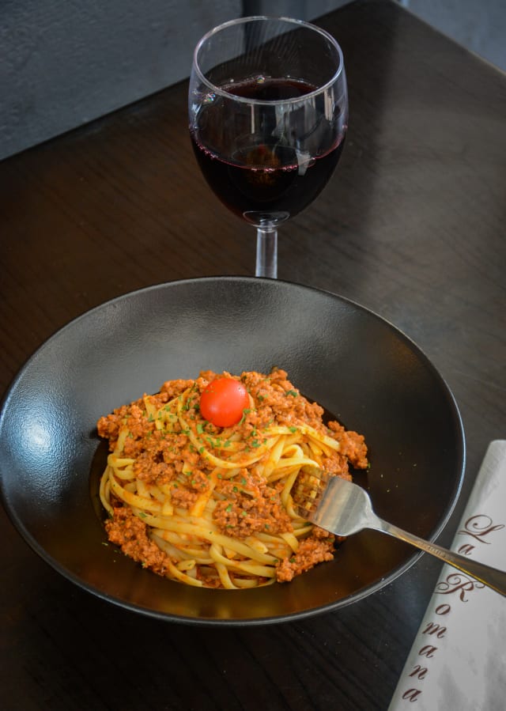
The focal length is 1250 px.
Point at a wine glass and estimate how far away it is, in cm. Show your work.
Position in the image: (266, 121)
Endpoints: (266, 275), (269, 19)
Span in pixels = √((269 − 266)² + (275 − 19)²) = 256 px
Physical span ≈ 13.2 cm
Depth = focal length × physical span / span in pixels = 1250 × 13.2 / 256 = 64.5 cm
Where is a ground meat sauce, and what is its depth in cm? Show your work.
Position in the image: (237, 492)
Endpoints: (111, 449), (365, 463)
Span in pixels = √((365 − 111)² + (463 − 449)²) = 254 px
Physical span ≈ 12.8 cm
Depth = focal length × physical span / span in pixels = 1250 × 12.8 / 254 = 63.0 cm
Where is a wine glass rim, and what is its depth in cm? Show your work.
Position in the image: (267, 100)
Endpoints: (193, 59), (343, 61)
Span in pixels = √((343 − 193)² + (61 − 59)²) = 150 px
Physical span ≈ 7.7 cm
Depth = focal length × physical span / span in pixels = 1250 × 7.7 / 150 = 64.2 cm
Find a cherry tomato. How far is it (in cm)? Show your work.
Position in the image: (224, 402)
Endpoints: (209, 421), (239, 381)
Span in pixels = √((239 − 209)² + (421 − 381)²) = 50 px
Physical span ≈ 2.5 cm
Depth = focal length × physical span / span in pixels = 1250 × 2.5 / 50 = 62.5 cm
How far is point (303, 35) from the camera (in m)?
0.677
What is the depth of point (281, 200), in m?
0.656
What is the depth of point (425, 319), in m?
0.763
